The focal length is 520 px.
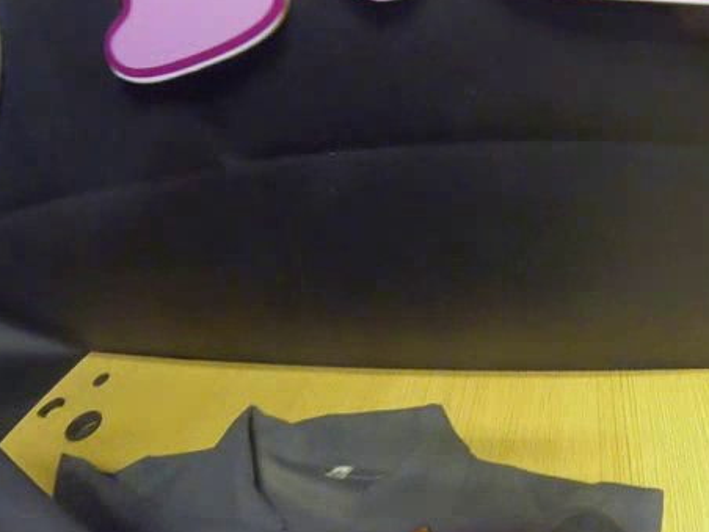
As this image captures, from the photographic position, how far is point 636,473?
27.7 centimetres

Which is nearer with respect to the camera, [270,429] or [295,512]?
[295,512]

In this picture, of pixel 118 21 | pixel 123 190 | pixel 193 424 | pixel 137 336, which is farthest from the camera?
pixel 137 336

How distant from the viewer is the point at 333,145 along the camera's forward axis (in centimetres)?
27.4

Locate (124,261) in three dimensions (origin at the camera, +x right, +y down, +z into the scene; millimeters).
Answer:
(-206, -9, 415)

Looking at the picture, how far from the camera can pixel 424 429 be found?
36.9 cm

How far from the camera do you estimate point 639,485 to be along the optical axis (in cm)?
26.6

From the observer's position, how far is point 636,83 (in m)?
0.198

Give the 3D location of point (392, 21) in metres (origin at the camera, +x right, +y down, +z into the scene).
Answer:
(0.012, -0.132, 0.212)

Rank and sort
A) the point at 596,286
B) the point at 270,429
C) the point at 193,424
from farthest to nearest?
the point at 193,424
the point at 270,429
the point at 596,286

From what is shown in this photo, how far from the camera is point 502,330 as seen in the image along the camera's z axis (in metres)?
0.361

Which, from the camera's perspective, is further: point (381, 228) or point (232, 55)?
point (381, 228)

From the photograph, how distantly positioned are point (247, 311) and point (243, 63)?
248mm

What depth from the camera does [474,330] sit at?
36.9 cm

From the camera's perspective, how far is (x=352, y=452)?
1.206 feet

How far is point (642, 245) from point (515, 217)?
81 mm

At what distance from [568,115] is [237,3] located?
7.01 inches

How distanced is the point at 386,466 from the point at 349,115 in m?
0.276

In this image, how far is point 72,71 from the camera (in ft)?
0.893

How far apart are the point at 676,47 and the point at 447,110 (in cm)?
11.9

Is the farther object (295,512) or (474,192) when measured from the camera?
(295,512)

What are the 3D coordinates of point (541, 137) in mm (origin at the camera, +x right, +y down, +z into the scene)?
(92, -76, 235)

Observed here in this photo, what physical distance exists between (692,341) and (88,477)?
0.531m
